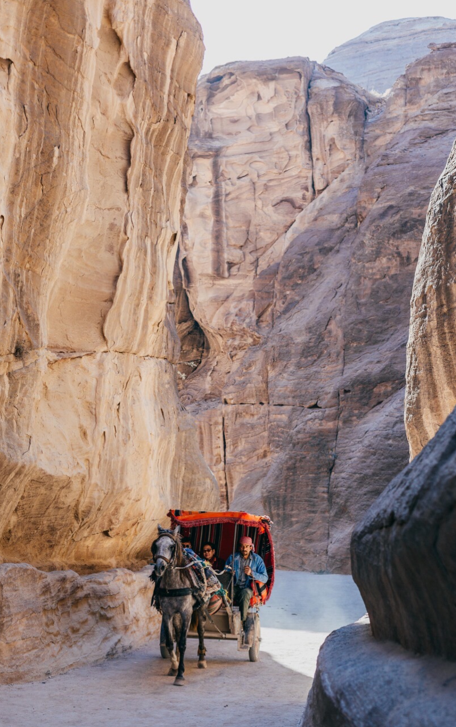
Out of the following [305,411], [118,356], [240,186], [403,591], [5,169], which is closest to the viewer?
[403,591]

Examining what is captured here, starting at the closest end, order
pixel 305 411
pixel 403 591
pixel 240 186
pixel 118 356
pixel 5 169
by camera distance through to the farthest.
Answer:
1. pixel 403 591
2. pixel 5 169
3. pixel 118 356
4. pixel 305 411
5. pixel 240 186

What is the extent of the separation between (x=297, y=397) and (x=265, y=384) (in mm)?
2821

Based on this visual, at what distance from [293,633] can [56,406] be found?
6.12 metres

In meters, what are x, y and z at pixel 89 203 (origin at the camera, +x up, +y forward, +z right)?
(2.29, 10.32, -1.98)

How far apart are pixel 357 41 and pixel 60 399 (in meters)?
48.5

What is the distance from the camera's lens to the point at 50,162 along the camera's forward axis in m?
8.79

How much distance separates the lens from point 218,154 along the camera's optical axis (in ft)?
98.7

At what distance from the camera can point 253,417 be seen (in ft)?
84.3

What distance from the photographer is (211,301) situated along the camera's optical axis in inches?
1156

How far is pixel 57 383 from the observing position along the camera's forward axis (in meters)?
9.72

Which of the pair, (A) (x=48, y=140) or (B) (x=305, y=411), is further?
(B) (x=305, y=411)

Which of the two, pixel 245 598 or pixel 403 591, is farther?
pixel 245 598

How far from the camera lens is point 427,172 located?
21980 mm

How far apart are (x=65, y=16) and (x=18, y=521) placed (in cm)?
626

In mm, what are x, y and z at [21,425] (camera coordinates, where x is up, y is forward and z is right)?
(-737, 8587, -2463)

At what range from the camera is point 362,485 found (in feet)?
62.4

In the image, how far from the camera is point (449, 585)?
2.85 m

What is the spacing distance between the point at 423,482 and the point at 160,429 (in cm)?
906

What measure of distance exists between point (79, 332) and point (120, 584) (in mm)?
3655

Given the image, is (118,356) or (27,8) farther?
(118,356)

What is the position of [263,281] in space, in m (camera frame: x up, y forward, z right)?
(3.25, 28.39, 1.38)

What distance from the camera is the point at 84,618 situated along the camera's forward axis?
937 centimetres
